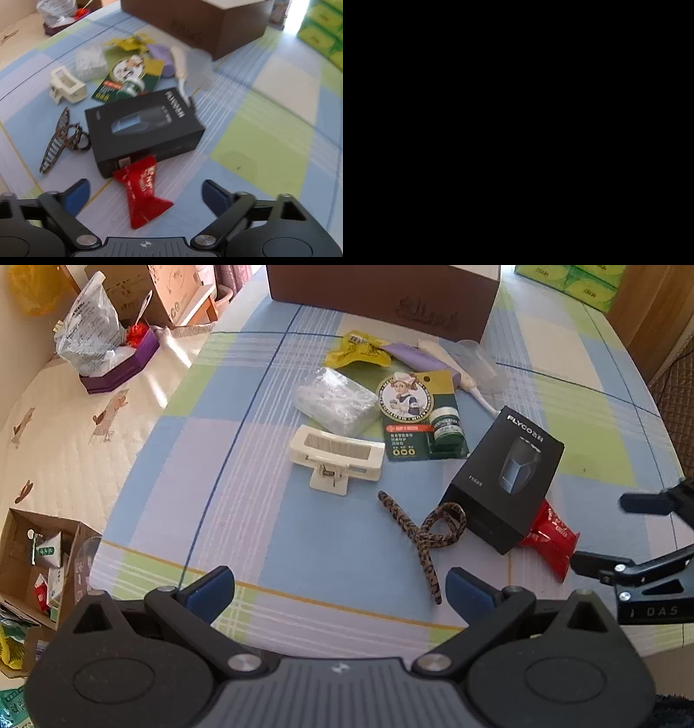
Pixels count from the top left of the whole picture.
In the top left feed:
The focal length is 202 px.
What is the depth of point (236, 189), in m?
0.226
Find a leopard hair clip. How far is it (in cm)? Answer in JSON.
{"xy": [63, 136], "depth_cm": 25.2}
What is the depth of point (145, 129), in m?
0.228
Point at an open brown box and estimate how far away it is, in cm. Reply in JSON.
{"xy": [194, 9], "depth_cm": 31.6}
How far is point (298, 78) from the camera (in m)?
0.344
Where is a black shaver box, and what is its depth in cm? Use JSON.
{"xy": [143, 128], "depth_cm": 22.9}
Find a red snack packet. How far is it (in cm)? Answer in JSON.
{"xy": [143, 189], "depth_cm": 20.9}
